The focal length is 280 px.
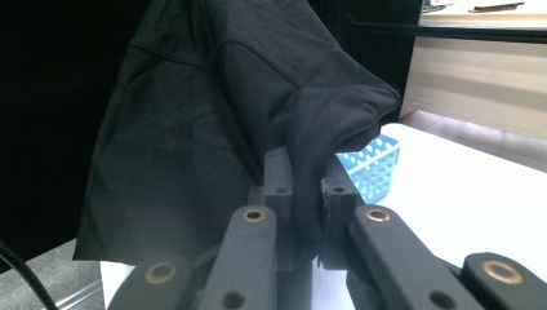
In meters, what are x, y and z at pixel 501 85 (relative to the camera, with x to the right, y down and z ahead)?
(0.989, -0.298, 1.205)

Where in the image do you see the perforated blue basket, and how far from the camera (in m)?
(368, 169), 0.329 m

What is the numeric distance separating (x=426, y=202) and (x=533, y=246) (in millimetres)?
110

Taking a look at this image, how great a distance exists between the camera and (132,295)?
5.0cm

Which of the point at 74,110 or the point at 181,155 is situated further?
the point at 74,110

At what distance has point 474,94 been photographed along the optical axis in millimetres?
1298

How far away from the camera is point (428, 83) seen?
143.3cm

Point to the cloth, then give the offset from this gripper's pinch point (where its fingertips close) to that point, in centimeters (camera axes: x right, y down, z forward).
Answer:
(213, 122), offset (-5.1, -3.0, 8.7)

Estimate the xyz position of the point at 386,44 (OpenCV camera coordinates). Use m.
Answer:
(0.485, -0.471, 1.194)

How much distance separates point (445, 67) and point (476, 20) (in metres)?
0.248

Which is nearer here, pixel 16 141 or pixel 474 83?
pixel 16 141

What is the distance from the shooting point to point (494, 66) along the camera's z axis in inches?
47.09

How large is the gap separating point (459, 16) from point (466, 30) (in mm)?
369

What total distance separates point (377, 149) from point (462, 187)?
0.134 meters

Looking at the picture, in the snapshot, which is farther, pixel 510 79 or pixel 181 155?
pixel 510 79

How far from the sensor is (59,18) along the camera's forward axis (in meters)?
0.786

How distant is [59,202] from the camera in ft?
3.368

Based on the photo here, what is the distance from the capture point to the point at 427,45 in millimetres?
1367

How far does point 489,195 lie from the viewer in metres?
0.370
